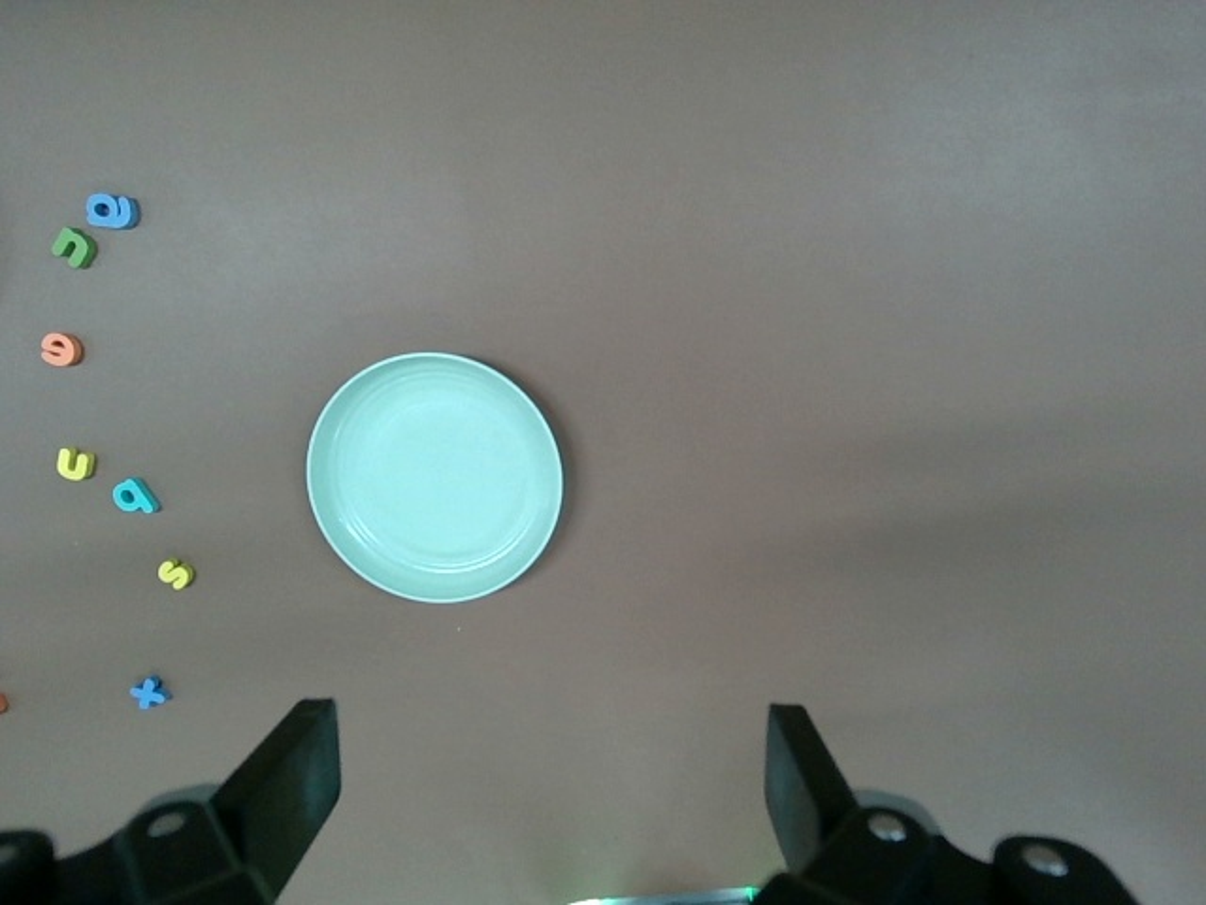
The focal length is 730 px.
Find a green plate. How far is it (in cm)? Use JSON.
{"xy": [436, 476], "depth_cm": 58.1}
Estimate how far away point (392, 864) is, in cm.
66.7
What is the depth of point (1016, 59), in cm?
51.1
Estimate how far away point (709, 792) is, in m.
0.640
